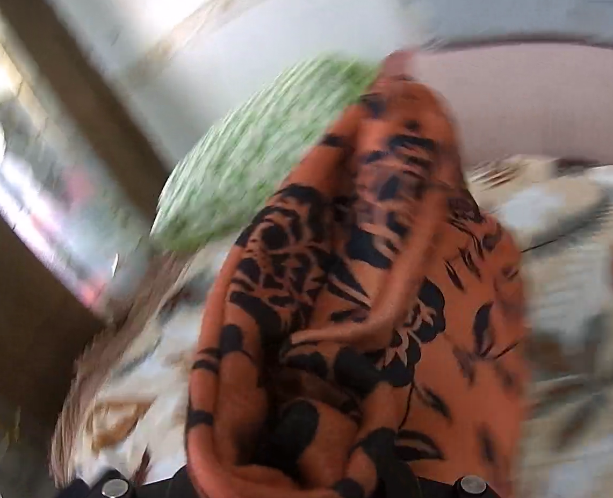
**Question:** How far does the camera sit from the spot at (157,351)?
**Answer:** I'd estimate 466 mm.

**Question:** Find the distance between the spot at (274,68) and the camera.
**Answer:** 949 mm, roughly.

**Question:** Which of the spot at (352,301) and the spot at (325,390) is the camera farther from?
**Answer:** The spot at (352,301) lies farther out.

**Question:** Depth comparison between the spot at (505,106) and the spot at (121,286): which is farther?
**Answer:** The spot at (121,286) sits farther back.

